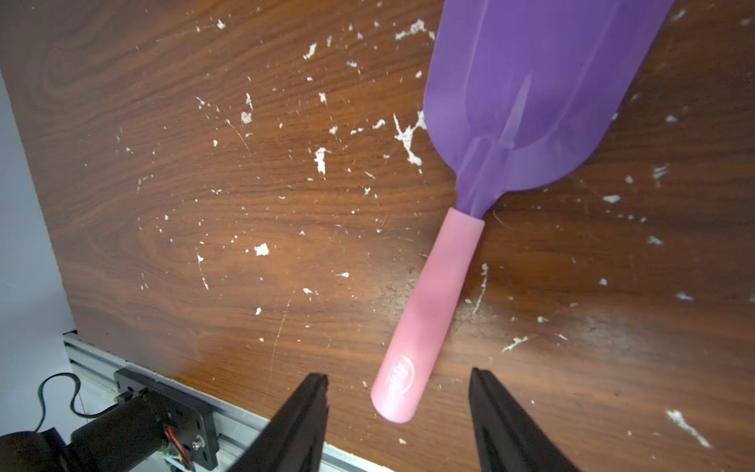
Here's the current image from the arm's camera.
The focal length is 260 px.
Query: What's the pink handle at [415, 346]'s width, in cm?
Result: 2.2 centimeters.
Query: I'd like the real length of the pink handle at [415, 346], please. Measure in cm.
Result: 10.3 centimeters.
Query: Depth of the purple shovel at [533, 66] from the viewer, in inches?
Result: 4.1 inches.
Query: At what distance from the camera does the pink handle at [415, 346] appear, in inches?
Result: 5.1 inches.
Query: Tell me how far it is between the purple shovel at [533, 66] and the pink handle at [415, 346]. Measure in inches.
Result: 4.9 inches.
